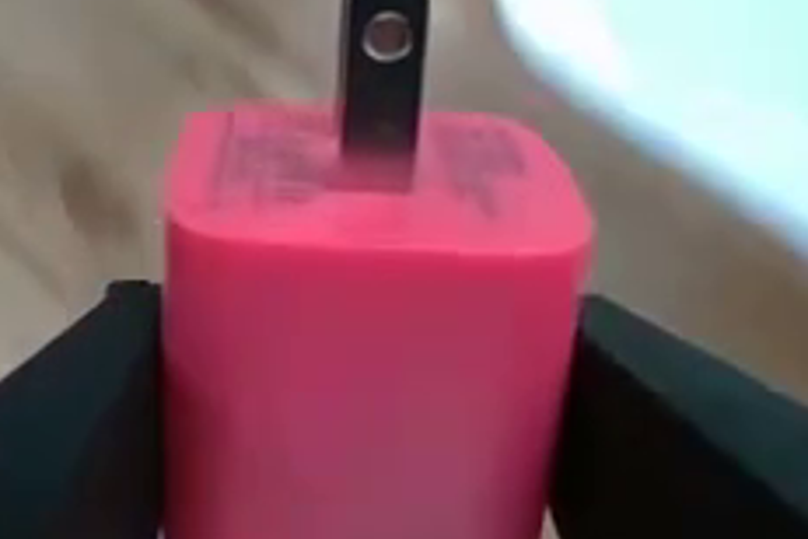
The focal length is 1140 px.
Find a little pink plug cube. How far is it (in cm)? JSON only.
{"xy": [362, 365], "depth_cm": 8.2}
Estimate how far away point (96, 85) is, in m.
0.336
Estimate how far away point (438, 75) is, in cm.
28.6
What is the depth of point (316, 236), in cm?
8.0
